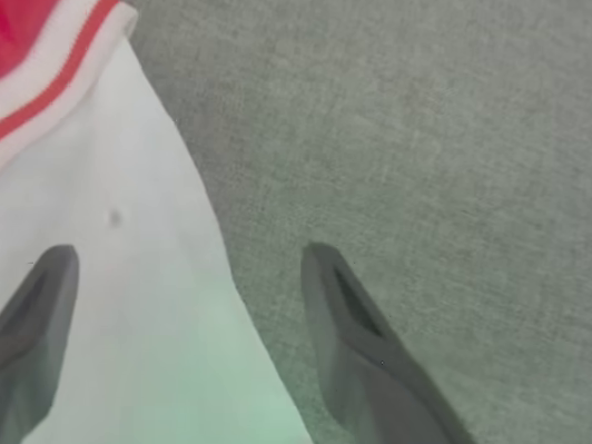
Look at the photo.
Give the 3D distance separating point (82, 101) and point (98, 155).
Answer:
0.5 inches.
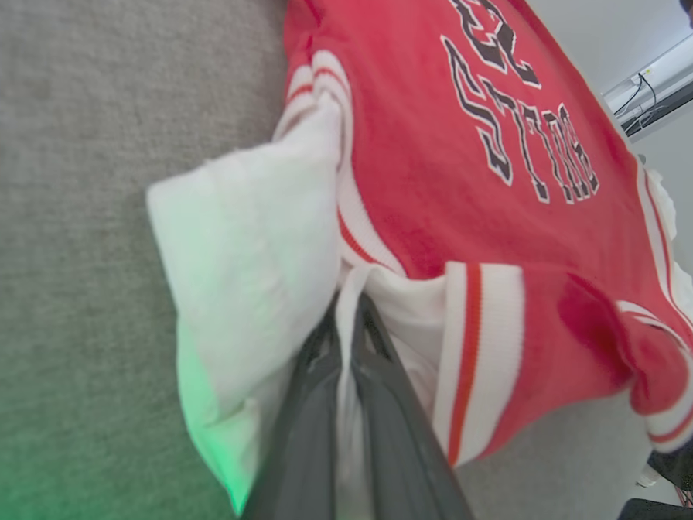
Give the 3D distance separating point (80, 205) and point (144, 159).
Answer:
0.6 inches.
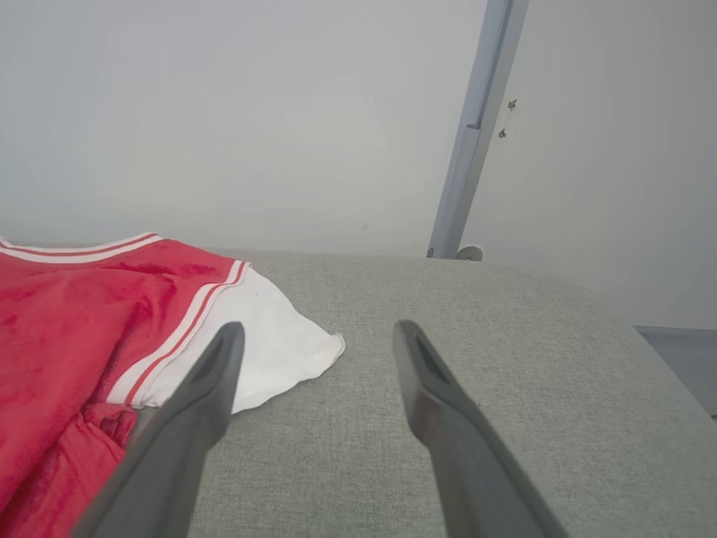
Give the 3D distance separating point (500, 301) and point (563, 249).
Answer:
14.0 inches.
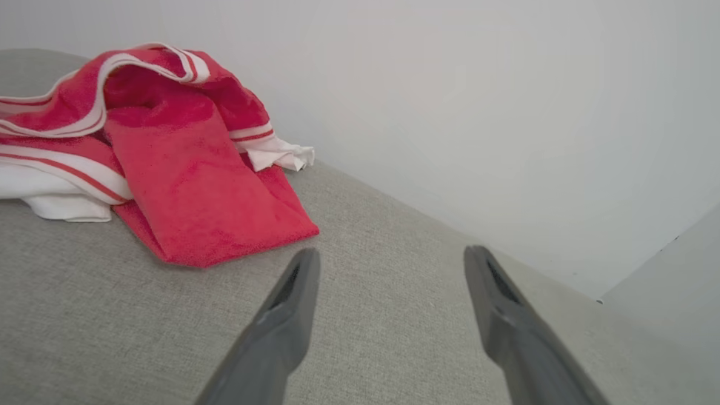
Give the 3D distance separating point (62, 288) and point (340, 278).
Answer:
6.6 inches.
